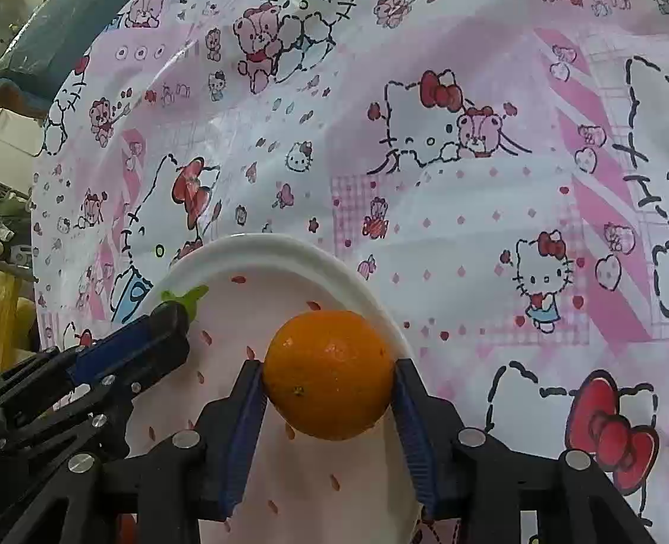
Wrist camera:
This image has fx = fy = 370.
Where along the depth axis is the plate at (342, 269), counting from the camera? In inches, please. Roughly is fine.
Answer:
The depth is 6 in.
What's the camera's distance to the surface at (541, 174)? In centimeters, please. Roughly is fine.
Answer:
The camera is 14 cm from the surface at (541, 174).
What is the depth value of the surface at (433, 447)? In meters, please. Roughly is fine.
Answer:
0.07 m.
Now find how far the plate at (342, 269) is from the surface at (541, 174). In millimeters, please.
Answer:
Around 97 mm.
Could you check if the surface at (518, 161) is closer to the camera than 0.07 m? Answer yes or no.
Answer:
No
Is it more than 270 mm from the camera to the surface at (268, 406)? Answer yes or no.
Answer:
No
